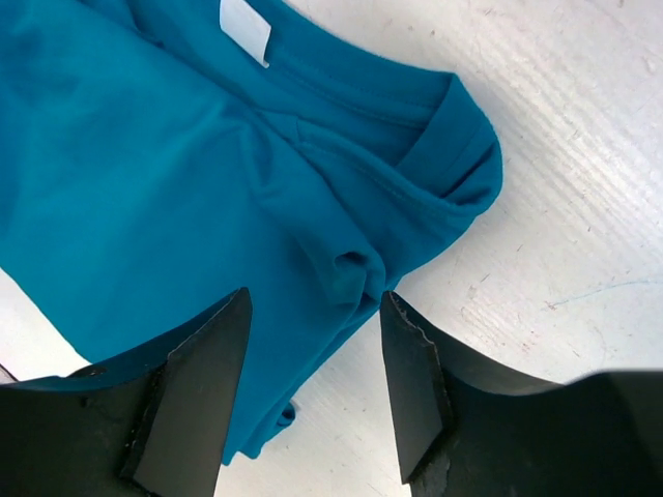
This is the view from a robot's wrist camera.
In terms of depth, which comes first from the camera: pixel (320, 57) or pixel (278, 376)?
Pixel (320, 57)
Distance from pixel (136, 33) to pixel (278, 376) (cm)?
16.0 centimetres
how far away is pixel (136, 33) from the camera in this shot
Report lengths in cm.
16.5 centimetres
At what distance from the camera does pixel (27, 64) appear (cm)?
16.7 centimetres
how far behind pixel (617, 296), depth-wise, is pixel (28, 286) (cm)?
5.9 centimetres
